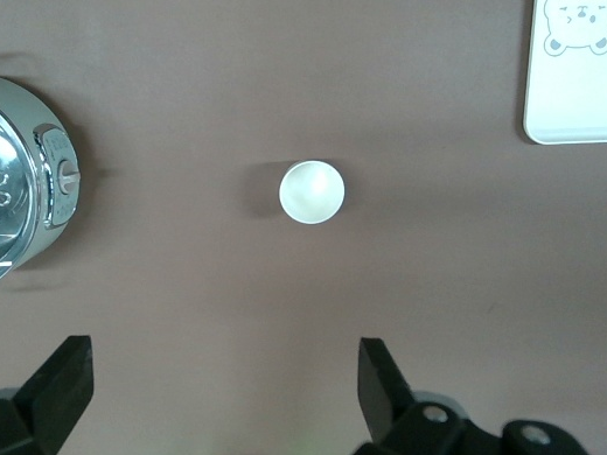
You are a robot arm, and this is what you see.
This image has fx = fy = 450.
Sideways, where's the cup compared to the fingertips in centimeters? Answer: right: 8.4 cm
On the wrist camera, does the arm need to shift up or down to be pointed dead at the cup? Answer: up
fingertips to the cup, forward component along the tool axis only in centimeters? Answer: 40.3 cm
